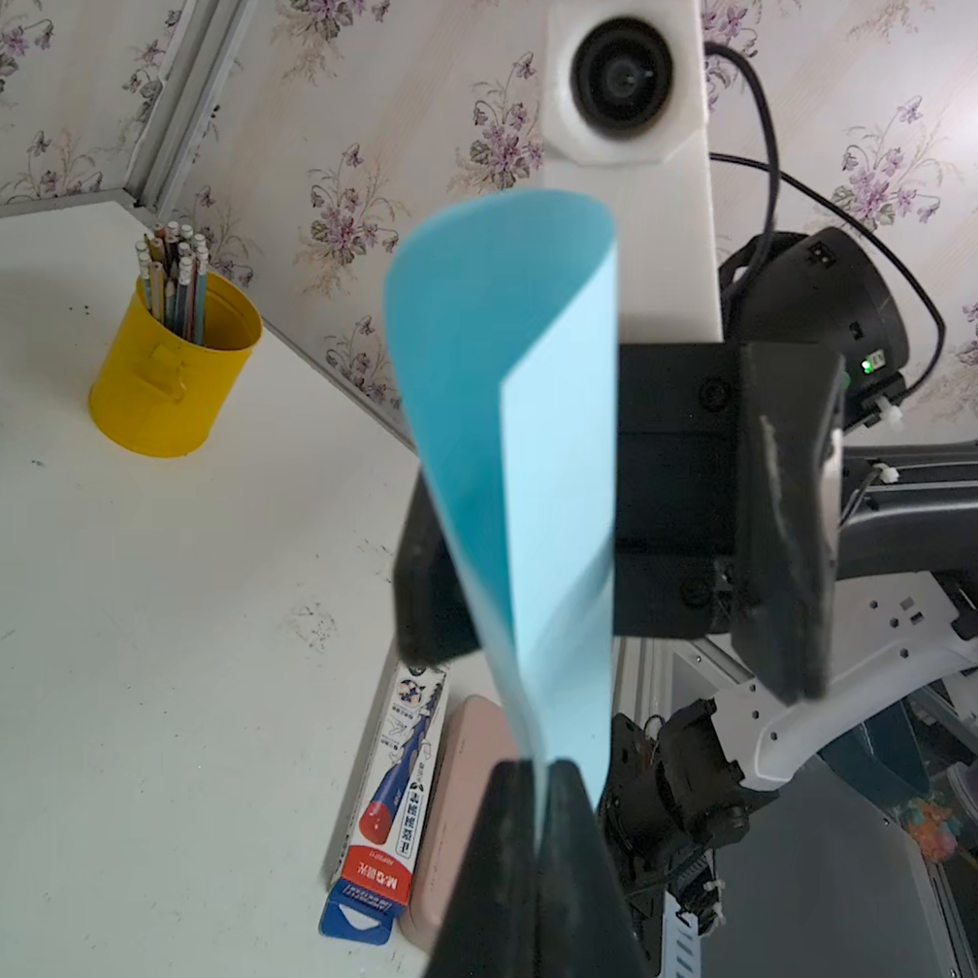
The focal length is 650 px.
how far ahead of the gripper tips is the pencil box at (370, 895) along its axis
Approx. 17.5 cm.
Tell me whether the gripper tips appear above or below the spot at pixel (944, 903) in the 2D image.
Above.
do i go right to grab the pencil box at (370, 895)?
no
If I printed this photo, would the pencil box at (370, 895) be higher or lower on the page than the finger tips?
Lower.
